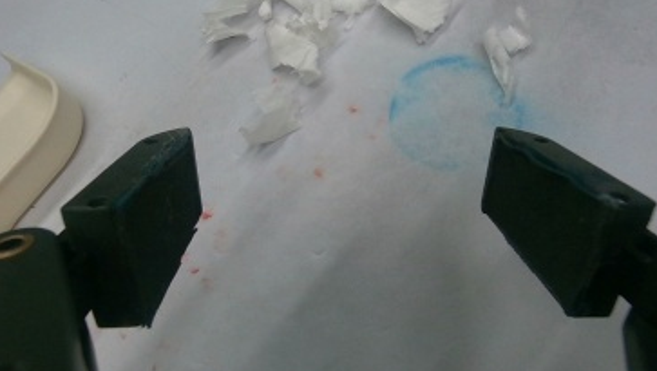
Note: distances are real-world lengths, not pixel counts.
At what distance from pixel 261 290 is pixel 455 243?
0.06m

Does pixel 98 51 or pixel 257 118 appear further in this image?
pixel 98 51

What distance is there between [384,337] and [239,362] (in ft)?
0.15

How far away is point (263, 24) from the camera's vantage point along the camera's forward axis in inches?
7.56

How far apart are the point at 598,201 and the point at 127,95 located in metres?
0.20

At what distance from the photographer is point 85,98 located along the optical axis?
205mm

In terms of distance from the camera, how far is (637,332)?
2.69 inches

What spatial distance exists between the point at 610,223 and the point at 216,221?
0.12m

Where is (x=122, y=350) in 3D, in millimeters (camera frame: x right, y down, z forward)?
(-71, 57, 134)

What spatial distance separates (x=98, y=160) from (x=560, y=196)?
0.606ft

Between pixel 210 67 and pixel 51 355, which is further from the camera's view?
pixel 210 67

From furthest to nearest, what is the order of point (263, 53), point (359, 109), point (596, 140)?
point (263, 53) > point (359, 109) > point (596, 140)

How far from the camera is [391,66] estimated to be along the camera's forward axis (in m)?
0.16

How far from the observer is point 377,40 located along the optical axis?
6.53 inches

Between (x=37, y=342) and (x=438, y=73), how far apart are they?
0.469ft

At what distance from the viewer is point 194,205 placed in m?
0.10

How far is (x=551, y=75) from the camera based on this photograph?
0.14 meters

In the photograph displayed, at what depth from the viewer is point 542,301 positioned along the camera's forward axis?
0.354 ft

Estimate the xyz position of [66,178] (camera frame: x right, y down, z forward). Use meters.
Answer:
(-0.123, -0.003, 0.181)

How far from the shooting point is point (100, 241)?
70mm

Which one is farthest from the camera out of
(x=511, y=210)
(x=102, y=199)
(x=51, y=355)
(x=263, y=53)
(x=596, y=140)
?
(x=263, y=53)

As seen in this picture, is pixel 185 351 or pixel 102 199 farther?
pixel 185 351

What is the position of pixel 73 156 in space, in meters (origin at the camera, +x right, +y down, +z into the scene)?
(-0.123, -0.014, 0.187)
